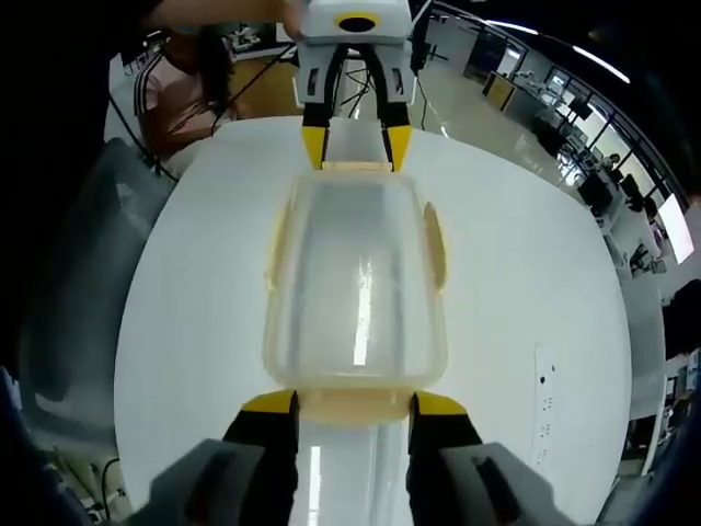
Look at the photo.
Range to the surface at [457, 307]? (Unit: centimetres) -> approx. 25.3 cm
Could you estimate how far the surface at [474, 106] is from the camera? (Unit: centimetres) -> approx. 234.9 cm
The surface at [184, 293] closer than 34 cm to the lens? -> yep
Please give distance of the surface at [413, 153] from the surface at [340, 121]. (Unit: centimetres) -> approx. 17.0 cm
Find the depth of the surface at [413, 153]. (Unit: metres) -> approx. 0.368 m
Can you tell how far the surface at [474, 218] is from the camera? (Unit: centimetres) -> approx. 31.9 cm
